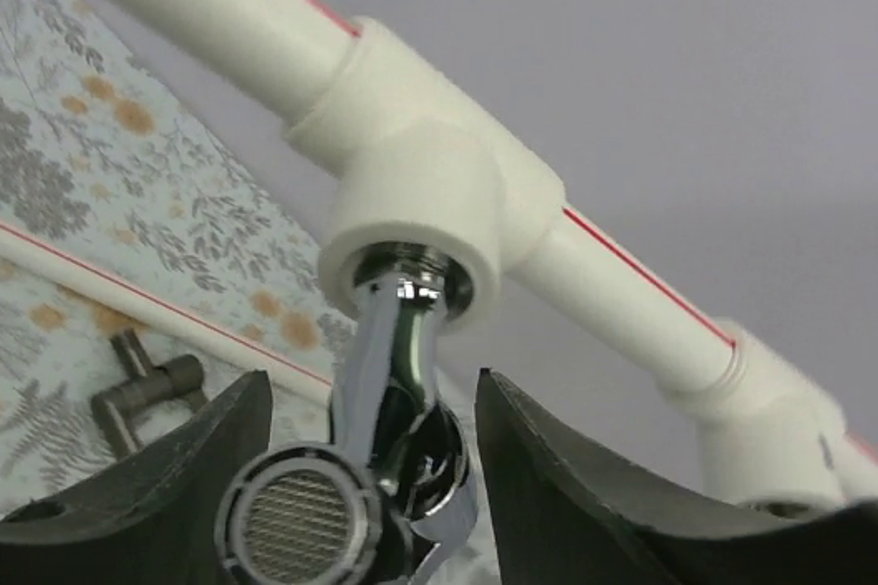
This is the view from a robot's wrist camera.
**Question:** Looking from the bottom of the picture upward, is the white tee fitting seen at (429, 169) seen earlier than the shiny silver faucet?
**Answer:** no

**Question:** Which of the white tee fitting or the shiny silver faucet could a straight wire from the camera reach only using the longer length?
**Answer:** the white tee fitting

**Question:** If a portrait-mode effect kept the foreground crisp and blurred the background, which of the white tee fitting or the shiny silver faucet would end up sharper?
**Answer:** the shiny silver faucet

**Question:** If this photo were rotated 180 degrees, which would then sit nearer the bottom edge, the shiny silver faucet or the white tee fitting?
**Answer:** the white tee fitting

